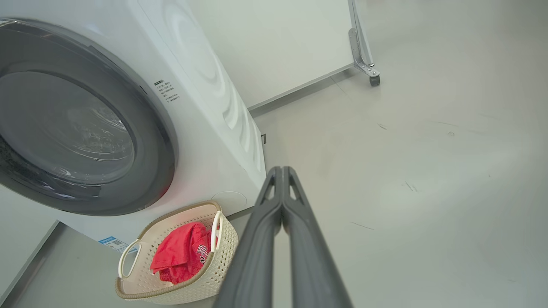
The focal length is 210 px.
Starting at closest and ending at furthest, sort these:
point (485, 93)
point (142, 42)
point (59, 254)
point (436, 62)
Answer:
point (142, 42) → point (485, 93) → point (436, 62) → point (59, 254)

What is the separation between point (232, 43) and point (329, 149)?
616 mm

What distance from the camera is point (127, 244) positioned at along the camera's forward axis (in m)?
0.700

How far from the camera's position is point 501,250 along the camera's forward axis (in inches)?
13.99

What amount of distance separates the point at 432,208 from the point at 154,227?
0.723m

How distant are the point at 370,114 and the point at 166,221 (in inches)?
30.67

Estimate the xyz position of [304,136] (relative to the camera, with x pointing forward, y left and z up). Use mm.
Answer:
(855, -124, 142)

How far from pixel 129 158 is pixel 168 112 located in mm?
168

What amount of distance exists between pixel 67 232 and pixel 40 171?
996 millimetres

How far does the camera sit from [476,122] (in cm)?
55.0

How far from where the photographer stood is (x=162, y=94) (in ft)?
1.364

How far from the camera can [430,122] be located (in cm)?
62.4

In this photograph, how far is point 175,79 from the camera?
0.404 m

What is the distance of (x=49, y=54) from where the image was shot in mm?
320

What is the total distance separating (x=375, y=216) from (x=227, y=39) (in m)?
0.882

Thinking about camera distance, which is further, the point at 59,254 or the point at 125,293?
the point at 59,254

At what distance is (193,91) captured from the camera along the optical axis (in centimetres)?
44.2

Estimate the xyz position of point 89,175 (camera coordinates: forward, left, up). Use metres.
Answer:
(0.519, 0.464, -0.009)

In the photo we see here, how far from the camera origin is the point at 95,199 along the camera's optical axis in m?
0.519

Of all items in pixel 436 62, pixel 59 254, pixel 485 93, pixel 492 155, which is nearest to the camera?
pixel 492 155

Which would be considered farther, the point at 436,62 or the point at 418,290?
the point at 436,62

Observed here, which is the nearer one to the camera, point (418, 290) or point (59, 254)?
point (418, 290)

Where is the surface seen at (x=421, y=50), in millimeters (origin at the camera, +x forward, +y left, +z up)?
(922, -670, 547)
